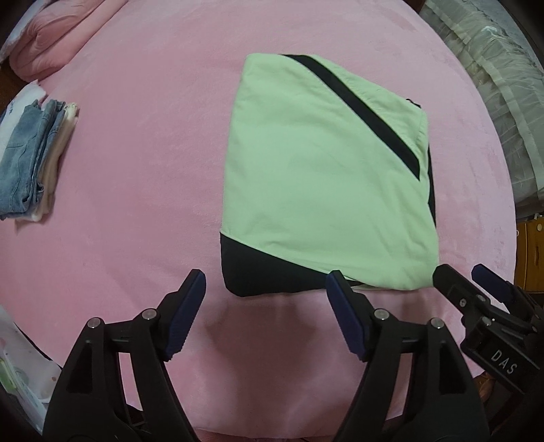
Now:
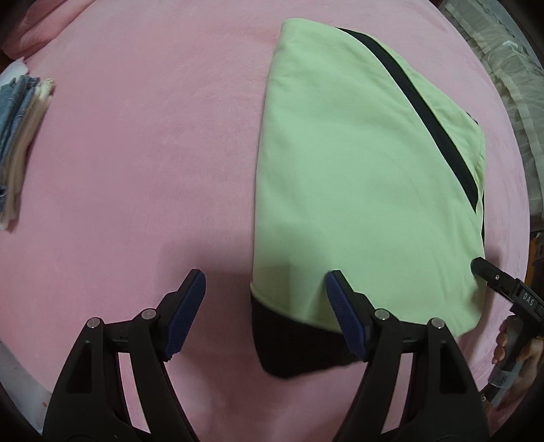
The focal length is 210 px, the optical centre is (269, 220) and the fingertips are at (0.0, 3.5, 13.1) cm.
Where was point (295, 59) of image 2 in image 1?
[248, 87]
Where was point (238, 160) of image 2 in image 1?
[216, 159]
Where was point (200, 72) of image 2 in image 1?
[192, 100]
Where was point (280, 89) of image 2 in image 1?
[238, 109]
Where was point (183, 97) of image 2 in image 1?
[181, 118]
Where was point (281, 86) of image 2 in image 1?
[239, 107]
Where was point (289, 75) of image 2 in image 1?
[244, 99]
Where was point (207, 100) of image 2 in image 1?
[197, 119]
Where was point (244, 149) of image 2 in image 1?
[220, 150]
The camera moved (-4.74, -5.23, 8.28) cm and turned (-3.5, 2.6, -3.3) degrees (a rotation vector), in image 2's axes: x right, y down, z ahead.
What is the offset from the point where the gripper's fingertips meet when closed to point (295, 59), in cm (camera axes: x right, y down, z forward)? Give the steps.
Match in image 1: (248, 87)
Lens distortion: too large to triangulate
Estimated depth ≈ 15.4 cm
Right of the camera ≈ 2.5 cm
Down from the camera ≈ -15.1 cm
From the fingertips = (right, down, depth) − fingertips = (2.5, -15.1, 15.4) − (0.0, 3.5, 13.1) = (2.5, -18.6, 2.3) cm
Between the fingers? no
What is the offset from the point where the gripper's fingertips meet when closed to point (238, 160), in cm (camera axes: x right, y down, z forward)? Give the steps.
Match in image 1: (216, 159)
Lens distortion: too large to triangulate
Estimated depth ≈ 15.6 cm
Right of the camera ≈ -2.4 cm
Down from the camera ≈ -4.6 cm
From the fingertips = (right, down, depth) − fingertips = (-2.4, -4.6, 15.6) − (0.0, 3.5, 13.1) = (-2.4, -8.1, 2.5) cm
Between the fingers? no
